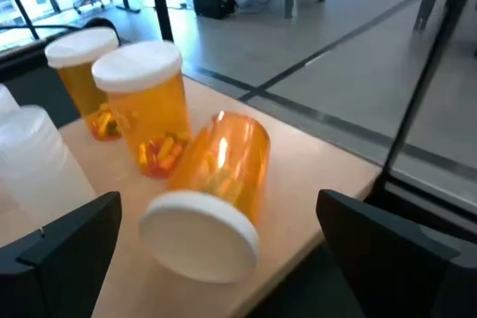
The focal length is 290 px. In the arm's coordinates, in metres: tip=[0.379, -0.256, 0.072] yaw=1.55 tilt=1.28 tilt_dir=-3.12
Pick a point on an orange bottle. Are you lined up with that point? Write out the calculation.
Orange bottle: at (197, 229)
Going straight down, the gripper lands at: (225, 206)
Offset right in the picture ≈ -0.011 m
Offset up in the picture ≈ -0.011 m
Picture right, in the arm's axes = (cos(yaw), sin(yaw)) = (cos(1.55), sin(1.55)) = (0.021, 1.000)
Picture up, in the arm's axes = (-sin(yaw), cos(yaw)) = (-1.000, 0.021)
Move = offset right * picture right + offset up * picture up = -0.011 * (0.021, 1.000) + (-0.011) * (-1.000, 0.021) = (0.011, -0.011) m
Target = tip + move = (0.379, -0.256) + (0.011, -0.011) = (0.390, -0.267) m
Length of the move = sqrt(0.011^2 + (-0.011)^2) = 0.016 m
Lined up (within 0.02 m)? 0.016 < 0.02, so yes
